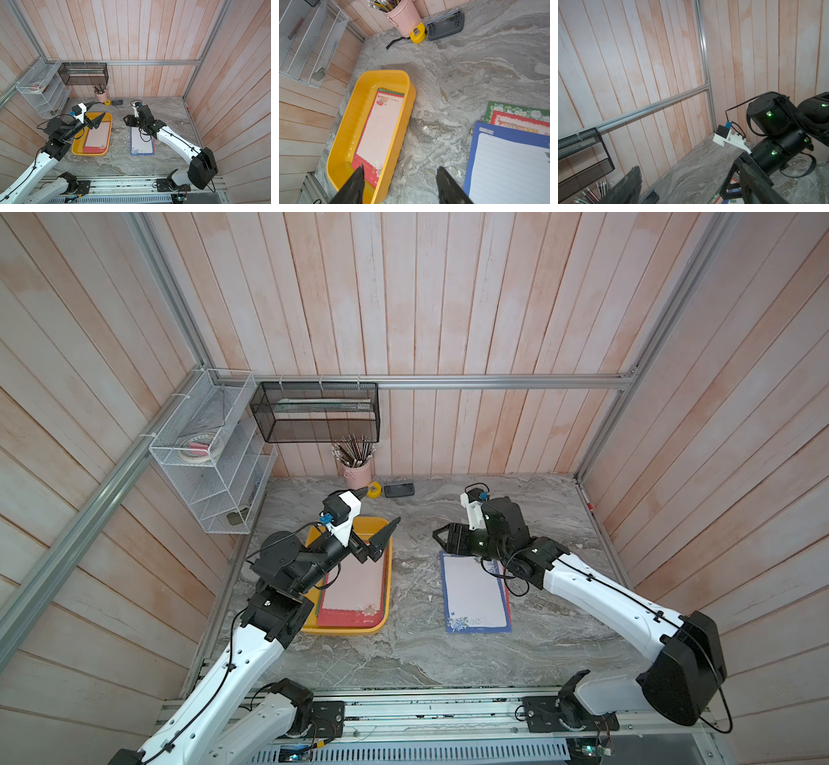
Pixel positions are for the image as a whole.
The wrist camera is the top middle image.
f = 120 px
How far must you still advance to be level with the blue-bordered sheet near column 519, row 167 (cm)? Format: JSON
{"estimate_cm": 8.2}

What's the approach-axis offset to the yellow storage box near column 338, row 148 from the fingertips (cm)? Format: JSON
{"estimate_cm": 25.9}

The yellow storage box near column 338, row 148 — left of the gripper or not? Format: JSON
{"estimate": true}

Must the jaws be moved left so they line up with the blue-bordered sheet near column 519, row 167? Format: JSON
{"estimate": false}

